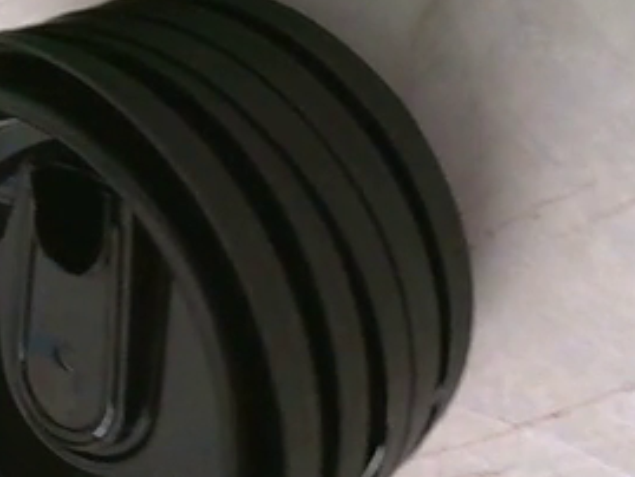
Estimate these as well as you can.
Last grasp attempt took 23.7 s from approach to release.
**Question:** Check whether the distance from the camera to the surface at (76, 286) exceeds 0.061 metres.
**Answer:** yes

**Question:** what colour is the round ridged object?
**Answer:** Black, or very dark

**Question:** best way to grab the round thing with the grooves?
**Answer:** Grip it across its ridged outer sides and keep clear of the slot piece on its face.

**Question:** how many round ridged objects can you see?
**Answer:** There is just one.

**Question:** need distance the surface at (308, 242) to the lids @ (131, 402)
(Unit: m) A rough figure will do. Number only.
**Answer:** 0.04

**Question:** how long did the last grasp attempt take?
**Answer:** 23.7 s

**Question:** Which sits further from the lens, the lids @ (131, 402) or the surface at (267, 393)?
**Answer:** lids @ (131, 402)

